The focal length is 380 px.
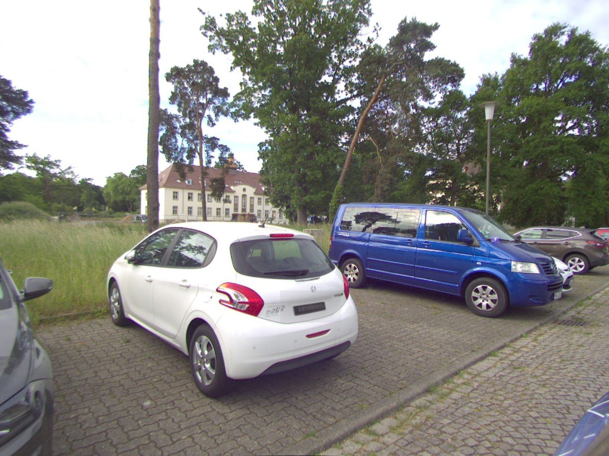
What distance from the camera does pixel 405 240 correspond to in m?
7.83

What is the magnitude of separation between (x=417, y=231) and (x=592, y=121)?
4976cm

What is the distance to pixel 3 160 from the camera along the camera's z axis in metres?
35.5

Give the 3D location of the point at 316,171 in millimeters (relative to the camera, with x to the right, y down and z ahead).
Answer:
(1168, -5485, 37894)

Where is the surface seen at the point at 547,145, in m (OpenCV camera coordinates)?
(28.95, -9.49, 45.57)

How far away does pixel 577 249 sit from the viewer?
1334 cm

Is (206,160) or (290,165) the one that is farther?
(206,160)

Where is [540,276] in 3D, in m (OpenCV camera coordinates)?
(3.86, 0.76, 6.29)

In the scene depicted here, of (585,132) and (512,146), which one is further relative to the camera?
(512,146)

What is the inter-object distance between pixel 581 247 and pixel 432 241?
9.05 meters

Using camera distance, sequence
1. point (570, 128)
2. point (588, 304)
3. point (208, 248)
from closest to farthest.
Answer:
point (208, 248) → point (588, 304) → point (570, 128)

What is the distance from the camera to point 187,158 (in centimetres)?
5028

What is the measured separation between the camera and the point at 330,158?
3788 centimetres

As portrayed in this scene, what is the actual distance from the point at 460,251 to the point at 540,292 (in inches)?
54.0

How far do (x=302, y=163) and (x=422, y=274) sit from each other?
3189 centimetres

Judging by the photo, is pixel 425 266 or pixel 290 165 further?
pixel 290 165

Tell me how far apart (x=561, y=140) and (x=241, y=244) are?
52.2m

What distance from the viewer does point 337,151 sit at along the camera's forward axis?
38086mm

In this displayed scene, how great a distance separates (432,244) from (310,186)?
38056 mm

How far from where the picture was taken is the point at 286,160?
40339 mm

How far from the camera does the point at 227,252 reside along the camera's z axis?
136 inches

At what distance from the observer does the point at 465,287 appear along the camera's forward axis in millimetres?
7026

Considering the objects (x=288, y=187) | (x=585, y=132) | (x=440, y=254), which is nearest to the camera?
(x=440, y=254)
